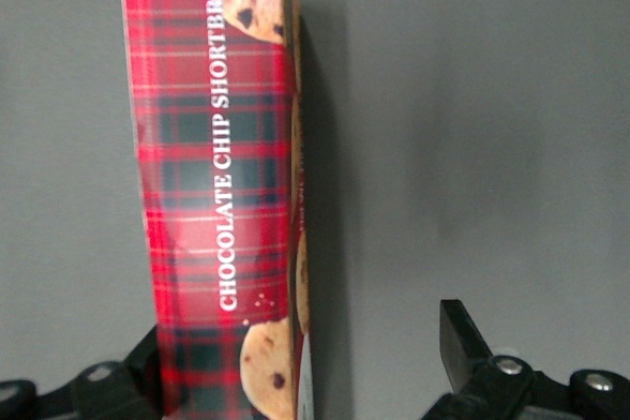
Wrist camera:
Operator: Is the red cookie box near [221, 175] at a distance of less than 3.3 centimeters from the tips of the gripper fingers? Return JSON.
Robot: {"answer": false}
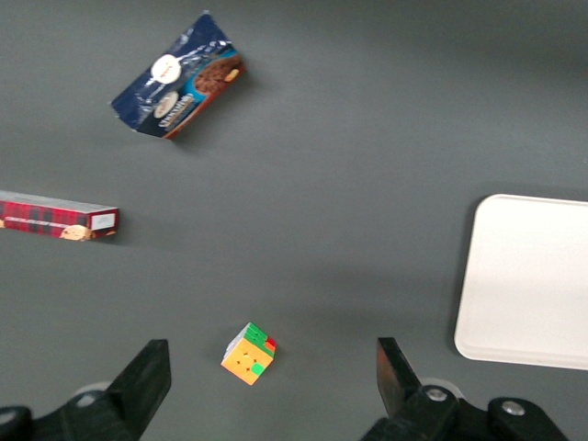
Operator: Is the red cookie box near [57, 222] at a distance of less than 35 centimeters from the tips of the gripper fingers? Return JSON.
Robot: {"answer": false}
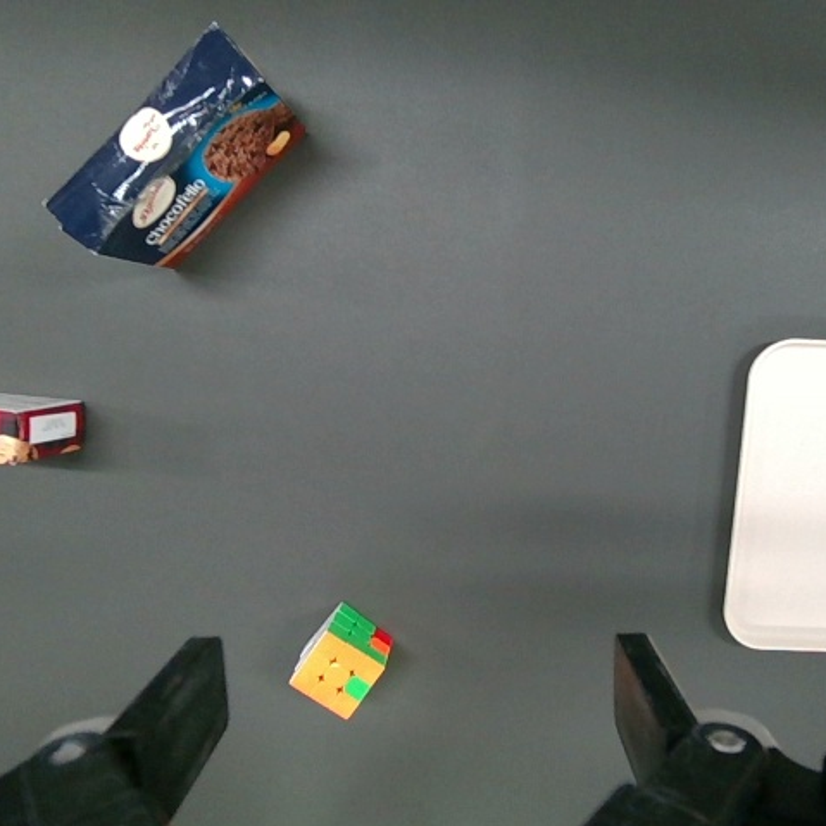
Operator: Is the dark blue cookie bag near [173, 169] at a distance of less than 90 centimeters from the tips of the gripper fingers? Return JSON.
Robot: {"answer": true}
